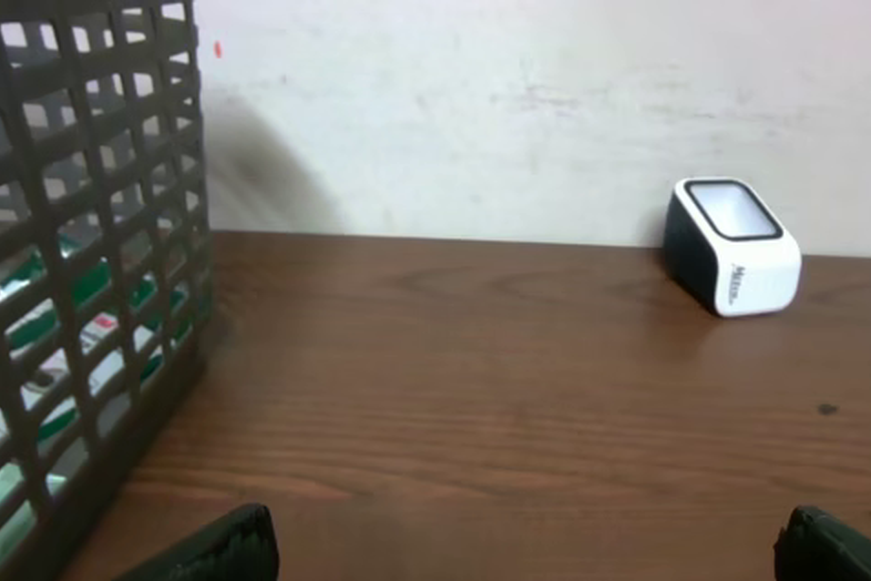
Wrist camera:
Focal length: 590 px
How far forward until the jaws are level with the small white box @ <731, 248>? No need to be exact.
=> around 0.39m
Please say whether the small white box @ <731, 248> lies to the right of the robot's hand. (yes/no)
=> yes
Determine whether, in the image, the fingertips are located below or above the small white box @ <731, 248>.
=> below
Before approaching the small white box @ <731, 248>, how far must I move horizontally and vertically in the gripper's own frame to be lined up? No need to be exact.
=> right by 0.17m, then down by 0.08m
